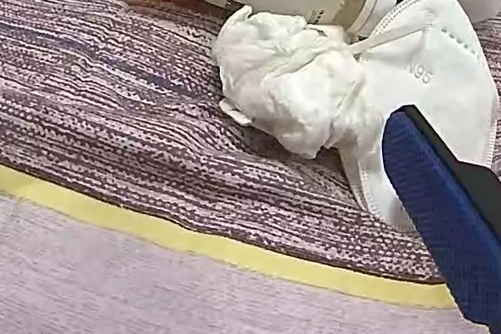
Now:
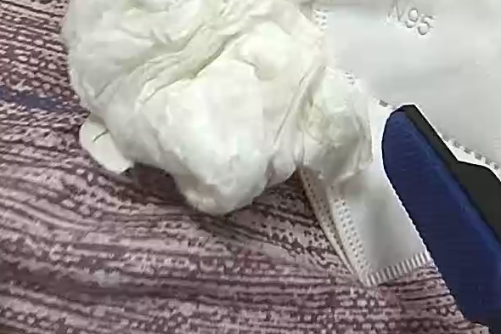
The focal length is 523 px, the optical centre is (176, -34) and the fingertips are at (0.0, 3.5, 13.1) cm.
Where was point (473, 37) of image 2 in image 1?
[458, 90]
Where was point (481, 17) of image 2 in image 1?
[465, 79]
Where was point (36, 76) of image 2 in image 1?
[187, 77]
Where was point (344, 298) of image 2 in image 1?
[366, 220]
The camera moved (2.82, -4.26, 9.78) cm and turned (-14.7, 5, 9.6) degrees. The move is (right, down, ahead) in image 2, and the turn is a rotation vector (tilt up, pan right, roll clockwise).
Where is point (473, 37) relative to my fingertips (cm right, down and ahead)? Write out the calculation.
Match in image 1: (458, 90)
Lens distortion: noticeable, but triangulation still works here
Without the rotation = (458, 90) rotated by (14.7, -5, -9.6) degrees = (402, -90)
Parallax in y = -90 − 37 = -127 px
Pixels from centre = -90 − (-34) = -56 px
Depth = (focal length × move down − pixels from centre × move ahead) / parallax = (523 × (-4.26) − (-56) × 9.78) / (-127) = (-2227.98 − (-547.68)) / (-127) = -1680.3 / (-127) = 13.2 cm
Right of the camera ≈ 8.5 cm
Down from the camera ≈ 2.1 cm
Offset = (right, down, depth) − fingertips = (8.5, 2.1, 13.2) − (0.0, 3.5, 13.1) = (8.5, -1.4, 0.1) cm
Between the fingers? no
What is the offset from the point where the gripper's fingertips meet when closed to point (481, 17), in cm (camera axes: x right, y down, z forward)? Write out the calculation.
Match in image 1: (465, 79)
Lens distortion: noticeable, but triangulation still works here
Without the rotation = (465, 79) rotated by (14.7, -5, -9.6) degrees = (408, -101)
Parallax in y = -101 − 17 = -118 px
Pixels from centre = -101 − (-34) = -67 px
Depth = (focal length × move down − pixels from centre × move ahead) / parallax = (523 × (-4.26) − (-67) × 9.78) / (-118) = (-2227.98 − (-655.26)) / (-118) = -1572.72 / (-118) = 13.3 cm
Right of the camera ≈ 8.8 cm
Down from the camera ≈ 1.5 cm
Offset = (right, down, depth) − fingertips = (8.8, 1.5, 13.3) − (0.0, 3.5, 13.1) = (8.8, -2.0, 0.2) cm
Between the fingers? no
